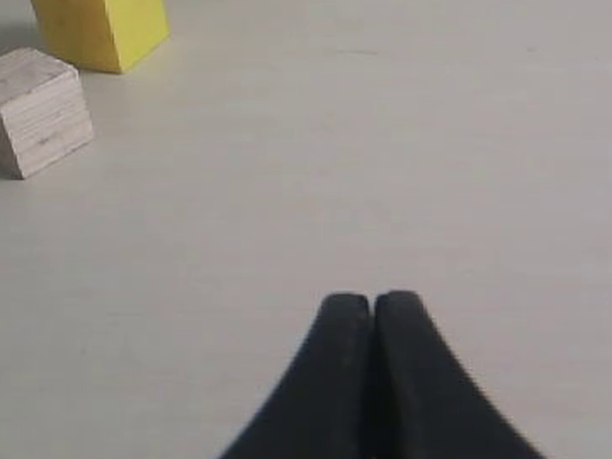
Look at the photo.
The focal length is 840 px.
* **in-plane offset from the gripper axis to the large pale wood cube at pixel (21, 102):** Left: 181 mm, down: 76 mm
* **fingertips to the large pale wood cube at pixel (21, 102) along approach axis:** 332 mm
